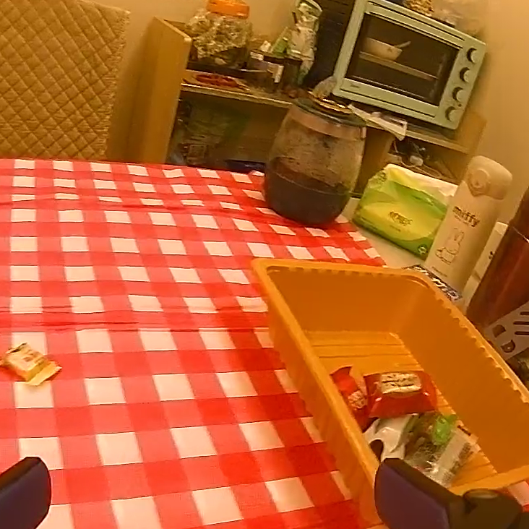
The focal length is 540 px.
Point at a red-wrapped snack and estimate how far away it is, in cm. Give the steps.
Pixel: (394, 392)
Endpoints: (399, 371), (404, 415)
Span in pixels = √((404 − 399)² + (415 − 371)²) = 44 px
Actual span ≈ 3.5 cm
Depth = focal length × actual span ÷ span in pixels = 540 × 3.5 ÷ 44 = 43.0 cm
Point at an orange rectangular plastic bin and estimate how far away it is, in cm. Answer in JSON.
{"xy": [370, 321], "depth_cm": 54.9}
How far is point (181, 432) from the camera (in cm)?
39.1
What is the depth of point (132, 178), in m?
0.735
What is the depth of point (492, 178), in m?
0.588
